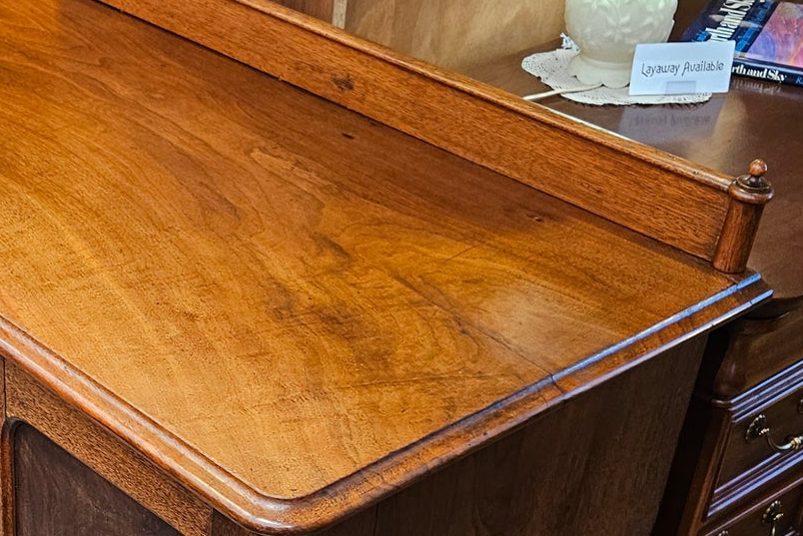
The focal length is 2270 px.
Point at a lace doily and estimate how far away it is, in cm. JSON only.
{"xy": [593, 96], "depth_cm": 261.0}
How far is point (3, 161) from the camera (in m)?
2.247
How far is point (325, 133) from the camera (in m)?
2.306
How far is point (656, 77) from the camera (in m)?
2.602
